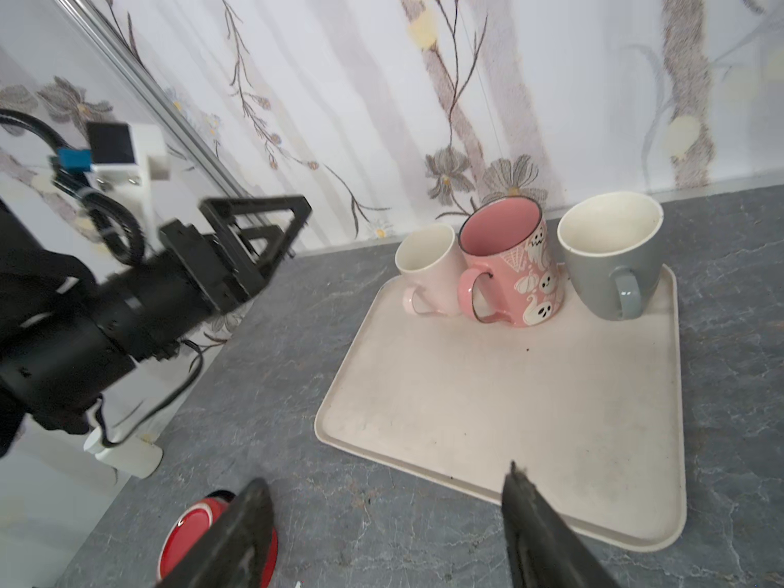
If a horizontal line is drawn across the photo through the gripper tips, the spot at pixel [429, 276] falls above it.
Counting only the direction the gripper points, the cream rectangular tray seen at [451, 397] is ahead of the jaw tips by 24.7 cm.
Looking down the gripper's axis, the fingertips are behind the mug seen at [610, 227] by 26.5 cm.
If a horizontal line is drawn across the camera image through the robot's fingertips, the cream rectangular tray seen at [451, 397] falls above it.
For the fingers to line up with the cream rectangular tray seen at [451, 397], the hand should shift 8.1 cm right.
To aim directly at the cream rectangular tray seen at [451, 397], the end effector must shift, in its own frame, down.
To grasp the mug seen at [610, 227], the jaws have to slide right.
